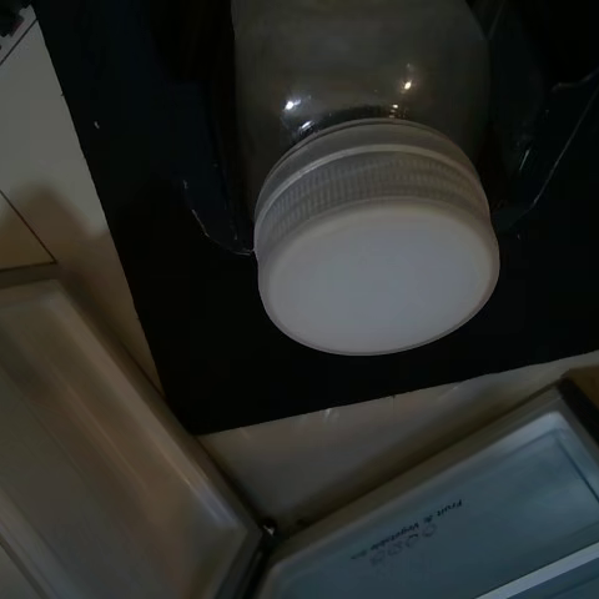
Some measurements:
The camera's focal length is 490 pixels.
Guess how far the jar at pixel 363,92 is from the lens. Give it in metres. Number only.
0.070
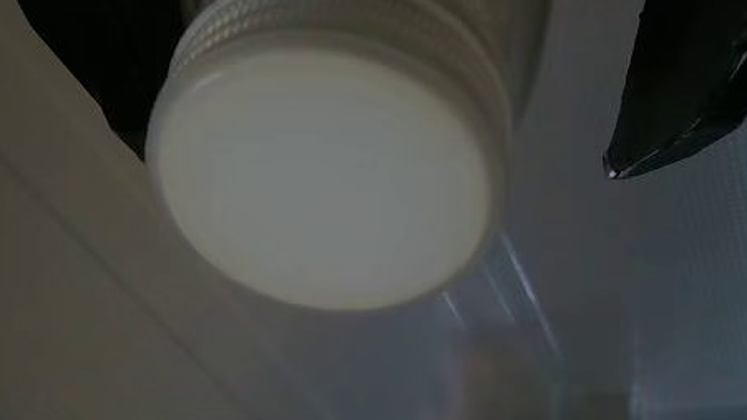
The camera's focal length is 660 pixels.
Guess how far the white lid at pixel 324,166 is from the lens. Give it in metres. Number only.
0.067
